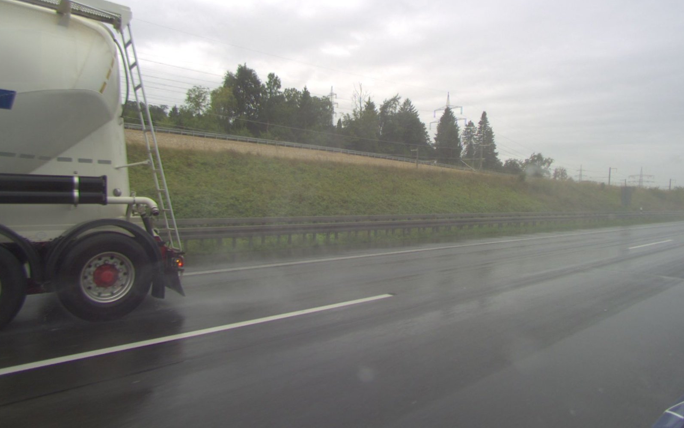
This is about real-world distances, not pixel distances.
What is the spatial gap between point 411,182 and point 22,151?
24.0 meters

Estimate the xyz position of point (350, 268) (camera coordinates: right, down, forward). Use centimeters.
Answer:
(19, 110, 903)

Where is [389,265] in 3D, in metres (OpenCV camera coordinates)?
(1.07, 1.11, 9.48)

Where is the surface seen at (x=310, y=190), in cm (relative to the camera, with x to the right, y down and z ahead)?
(-150, -110, 2053)

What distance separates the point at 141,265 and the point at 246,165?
1552cm

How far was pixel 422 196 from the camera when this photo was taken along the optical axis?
25250 millimetres

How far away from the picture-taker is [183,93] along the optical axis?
591cm

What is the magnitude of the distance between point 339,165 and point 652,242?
15.5 m

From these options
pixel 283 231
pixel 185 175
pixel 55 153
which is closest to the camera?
pixel 55 153

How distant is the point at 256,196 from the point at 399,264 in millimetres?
9572

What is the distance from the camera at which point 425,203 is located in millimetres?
24183

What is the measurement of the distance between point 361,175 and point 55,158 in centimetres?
2072

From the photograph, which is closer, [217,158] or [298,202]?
[298,202]

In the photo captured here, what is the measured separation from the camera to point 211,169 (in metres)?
18.8

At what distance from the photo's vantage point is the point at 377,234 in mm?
16477

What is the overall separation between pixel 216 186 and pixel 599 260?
13344mm

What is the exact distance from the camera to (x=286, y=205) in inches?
713

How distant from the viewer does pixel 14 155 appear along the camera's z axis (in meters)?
4.62

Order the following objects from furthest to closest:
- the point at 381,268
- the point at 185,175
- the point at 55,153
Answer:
1. the point at 185,175
2. the point at 381,268
3. the point at 55,153

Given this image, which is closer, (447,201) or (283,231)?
(283,231)

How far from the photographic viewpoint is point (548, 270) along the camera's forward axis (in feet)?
30.4

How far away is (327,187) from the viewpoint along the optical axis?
21305mm
